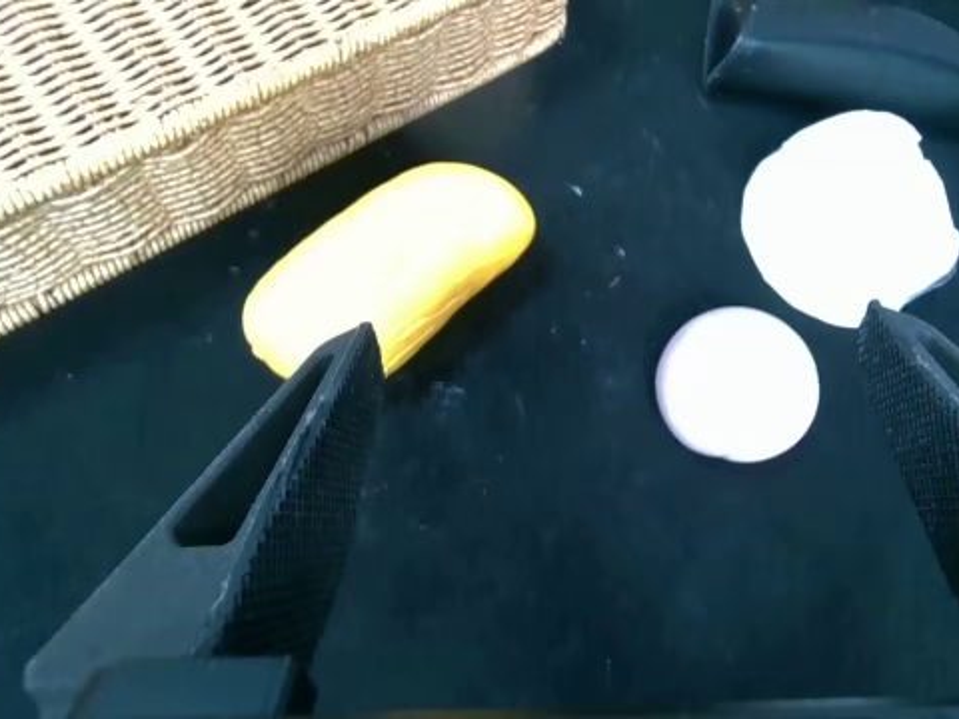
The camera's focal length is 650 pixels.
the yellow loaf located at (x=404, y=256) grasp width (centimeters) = 5.6
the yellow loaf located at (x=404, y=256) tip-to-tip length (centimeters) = 11.1
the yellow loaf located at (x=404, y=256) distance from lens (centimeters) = 23.7
